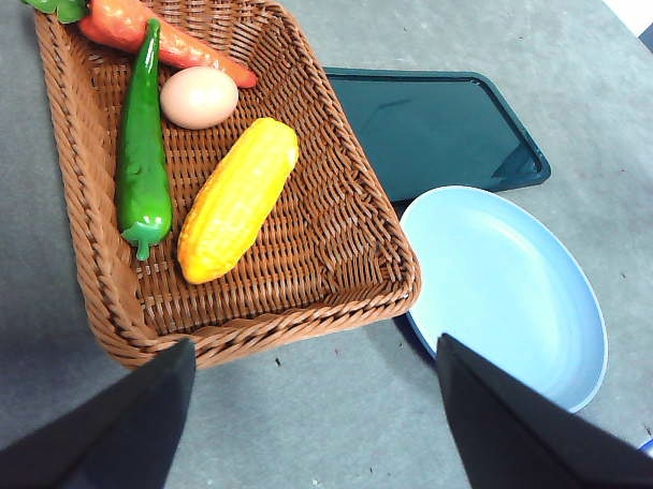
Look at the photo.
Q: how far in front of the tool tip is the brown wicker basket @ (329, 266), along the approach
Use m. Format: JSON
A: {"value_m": 0.218}
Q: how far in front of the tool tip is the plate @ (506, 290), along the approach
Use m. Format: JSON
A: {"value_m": 0.282}
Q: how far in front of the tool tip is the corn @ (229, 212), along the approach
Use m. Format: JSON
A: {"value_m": 0.178}
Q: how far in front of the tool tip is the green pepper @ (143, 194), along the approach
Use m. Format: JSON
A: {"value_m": 0.178}
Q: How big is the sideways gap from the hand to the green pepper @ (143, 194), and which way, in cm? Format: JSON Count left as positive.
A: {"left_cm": 10.6}
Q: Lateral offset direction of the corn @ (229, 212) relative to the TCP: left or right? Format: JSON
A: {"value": "left"}
